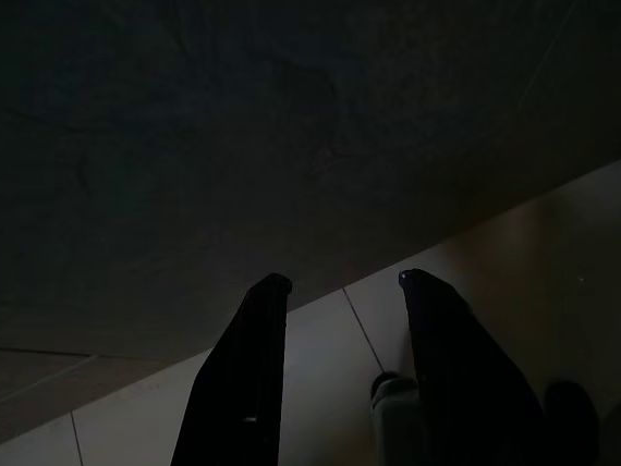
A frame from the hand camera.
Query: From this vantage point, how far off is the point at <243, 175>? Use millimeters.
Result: ~273 millimeters
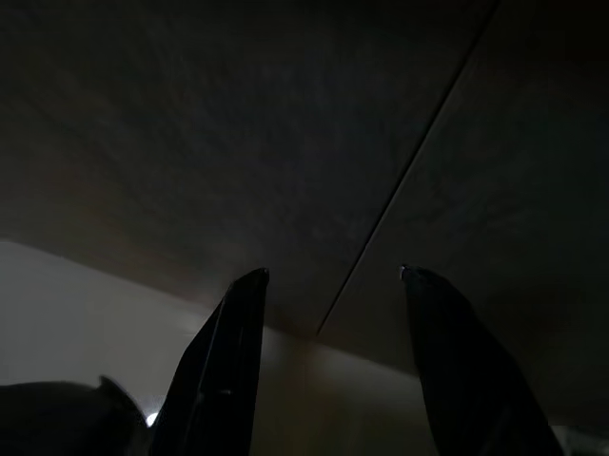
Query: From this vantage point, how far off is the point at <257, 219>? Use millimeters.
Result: ~266 millimeters
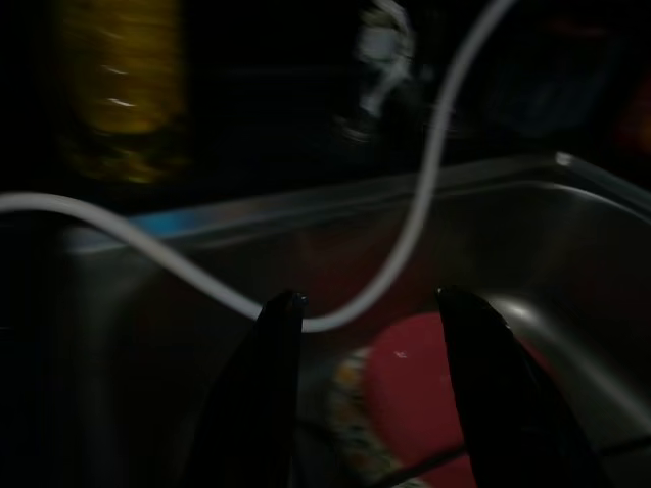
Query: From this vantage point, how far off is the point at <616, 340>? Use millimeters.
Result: ~442 millimeters
